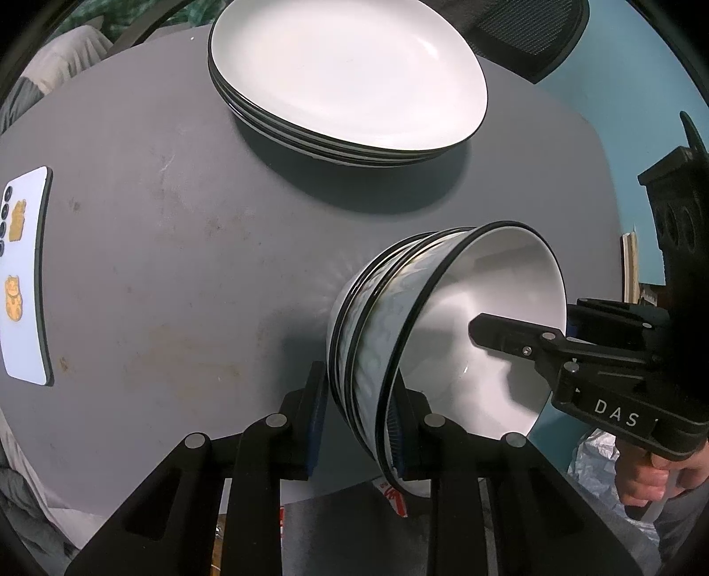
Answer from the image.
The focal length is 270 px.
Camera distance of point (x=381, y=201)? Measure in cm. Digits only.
15.0
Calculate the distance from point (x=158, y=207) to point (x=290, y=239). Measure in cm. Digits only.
7.7
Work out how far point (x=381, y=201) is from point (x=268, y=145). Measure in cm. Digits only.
7.2
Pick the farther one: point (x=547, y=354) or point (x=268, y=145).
point (x=268, y=145)
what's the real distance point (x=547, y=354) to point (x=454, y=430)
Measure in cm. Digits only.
6.3
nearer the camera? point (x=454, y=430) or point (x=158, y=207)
point (x=454, y=430)
